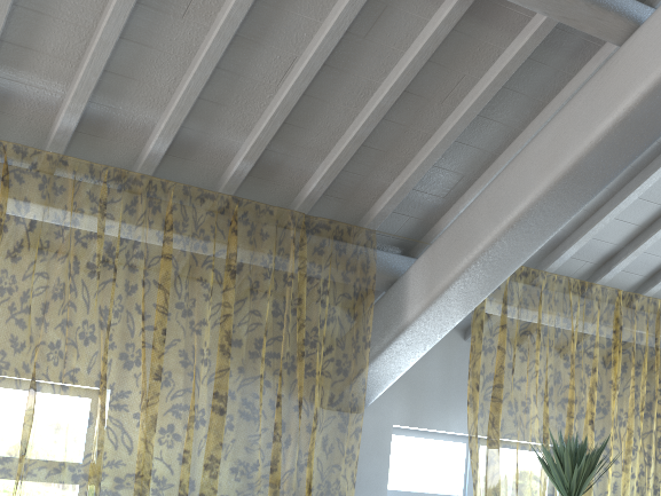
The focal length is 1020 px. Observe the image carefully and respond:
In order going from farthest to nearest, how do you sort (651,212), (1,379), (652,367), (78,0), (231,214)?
(652,367) → (231,214) → (1,379) → (651,212) → (78,0)

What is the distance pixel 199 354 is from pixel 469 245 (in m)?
5.84

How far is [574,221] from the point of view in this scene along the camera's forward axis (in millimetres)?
5889

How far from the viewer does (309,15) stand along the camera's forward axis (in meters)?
4.42

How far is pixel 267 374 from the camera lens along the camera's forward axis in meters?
10.8

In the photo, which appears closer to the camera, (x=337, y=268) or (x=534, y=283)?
(x=337, y=268)

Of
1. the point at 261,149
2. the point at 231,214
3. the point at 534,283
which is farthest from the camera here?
the point at 534,283

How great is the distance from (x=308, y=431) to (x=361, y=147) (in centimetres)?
590

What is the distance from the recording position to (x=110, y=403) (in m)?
10.2

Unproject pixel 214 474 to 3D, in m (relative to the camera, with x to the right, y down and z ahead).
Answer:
(-1.60, 3.14, 14.06)

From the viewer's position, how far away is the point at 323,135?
5040mm

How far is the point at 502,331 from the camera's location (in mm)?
16394

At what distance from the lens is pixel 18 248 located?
34.1 feet

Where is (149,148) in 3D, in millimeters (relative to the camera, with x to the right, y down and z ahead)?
(-847, -465, 4882)

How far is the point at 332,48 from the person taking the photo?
4503 millimetres

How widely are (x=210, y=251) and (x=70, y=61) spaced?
6.10 metres

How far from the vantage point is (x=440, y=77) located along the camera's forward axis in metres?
4.81

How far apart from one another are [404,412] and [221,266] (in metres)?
4.86

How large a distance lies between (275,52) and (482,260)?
145 centimetres

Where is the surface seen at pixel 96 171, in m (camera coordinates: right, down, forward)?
(-2.36, -0.77, 10.56)

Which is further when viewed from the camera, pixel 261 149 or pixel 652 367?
pixel 652 367

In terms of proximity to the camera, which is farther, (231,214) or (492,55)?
(231,214)

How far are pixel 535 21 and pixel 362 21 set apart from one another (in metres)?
0.78
